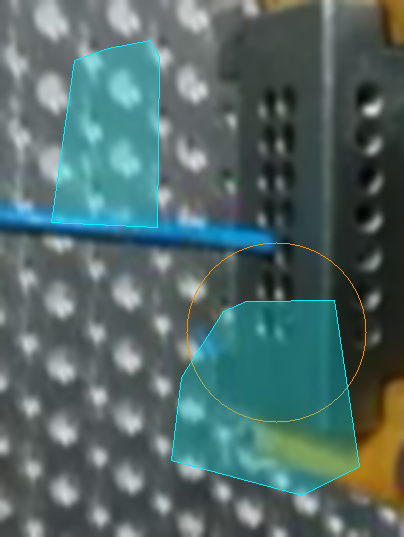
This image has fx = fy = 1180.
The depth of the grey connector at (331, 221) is 11.5cm.
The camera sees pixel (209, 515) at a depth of 37.7cm.
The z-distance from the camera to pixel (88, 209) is 33.3cm.
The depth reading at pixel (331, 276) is 11.5cm.
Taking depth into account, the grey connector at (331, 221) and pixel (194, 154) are 22.7cm apart.
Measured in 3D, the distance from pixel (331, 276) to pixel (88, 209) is 22.3cm.
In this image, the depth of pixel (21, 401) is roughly 34.5cm.
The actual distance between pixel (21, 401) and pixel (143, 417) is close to 3.7cm.
